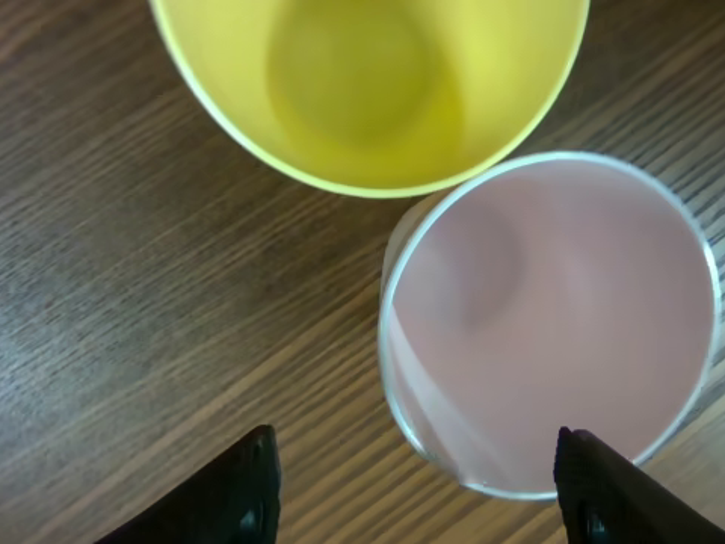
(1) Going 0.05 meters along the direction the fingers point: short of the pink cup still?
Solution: yes
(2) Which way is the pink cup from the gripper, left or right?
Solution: right
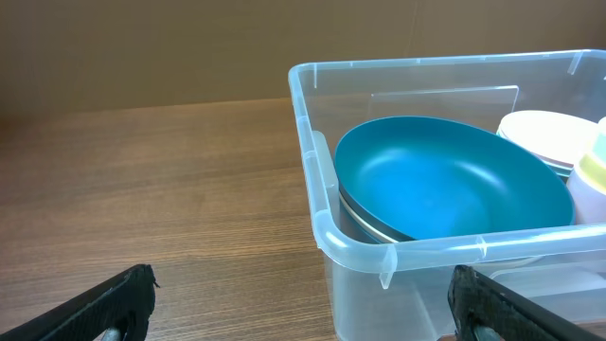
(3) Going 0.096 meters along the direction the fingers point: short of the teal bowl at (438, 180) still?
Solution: yes
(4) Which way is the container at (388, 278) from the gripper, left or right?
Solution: right
